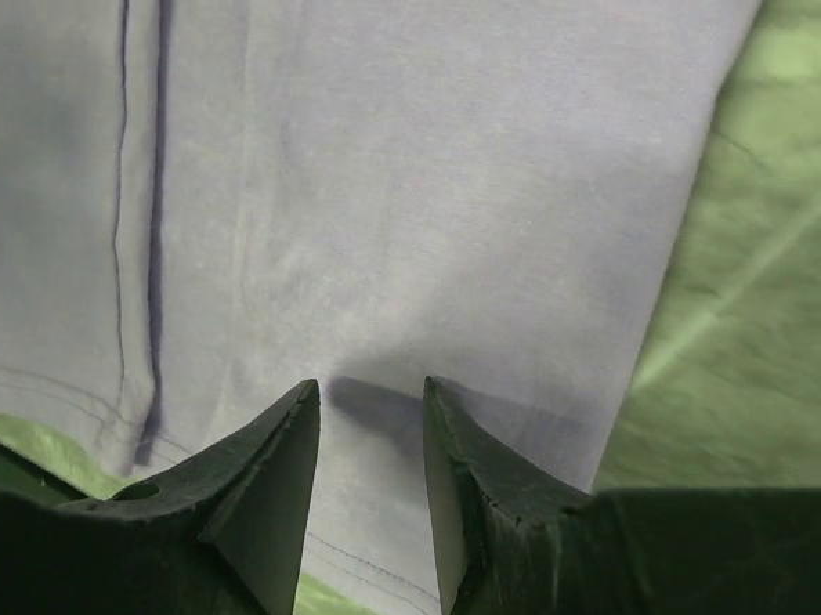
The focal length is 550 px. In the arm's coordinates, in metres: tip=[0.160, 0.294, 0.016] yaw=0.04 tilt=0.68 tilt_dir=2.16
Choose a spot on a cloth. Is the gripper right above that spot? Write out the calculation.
Cloth: pixel (411, 190)
Where the gripper would land: (382, 385)
Error right in the image ~ 0.008 m
Error up in the image ~ 0.054 m
Image right, in the arm's axes = (cos(yaw), sin(yaw)) = (cos(0.04), sin(0.04)) = (0.999, 0.040)
Image up, in the arm's axes = (-sin(yaw), cos(yaw)) = (-0.040, 0.999)
Move = error right * image right + error up * image up = 0.008 * (0.999, 0.040) + 0.054 * (-0.040, 0.999) = (0.006, 0.054) m
Target = tip + move = (0.160, 0.294) + (0.006, 0.054) = (0.166, 0.348) m
Distance to move = sqrt(0.006**2 + 0.054**2) = 0.054 m
Lined up (within 0.02 m)? 0.054 >= 0.02, so no
